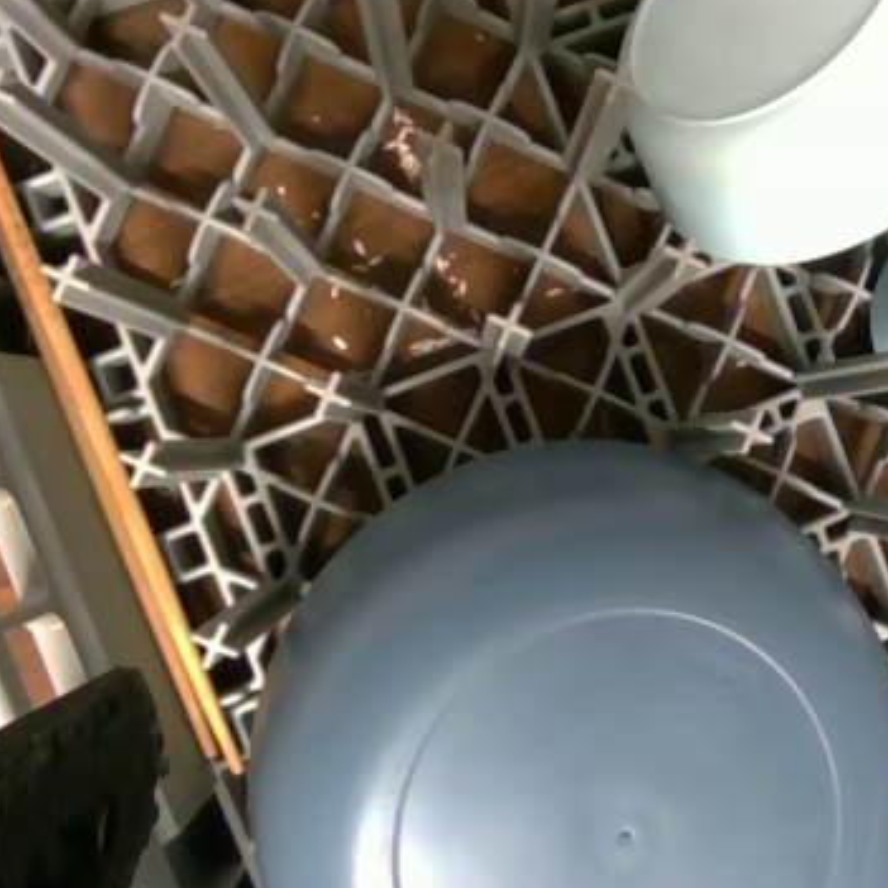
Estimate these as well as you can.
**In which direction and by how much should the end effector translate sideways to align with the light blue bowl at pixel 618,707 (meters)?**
Right: 0.018 meters.

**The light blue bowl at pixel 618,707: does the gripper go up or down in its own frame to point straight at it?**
Down.

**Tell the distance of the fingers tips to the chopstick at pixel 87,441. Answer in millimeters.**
247 millimeters.

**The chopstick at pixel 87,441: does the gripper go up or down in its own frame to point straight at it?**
Down.

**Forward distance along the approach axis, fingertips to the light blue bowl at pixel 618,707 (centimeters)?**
8.8 centimeters.

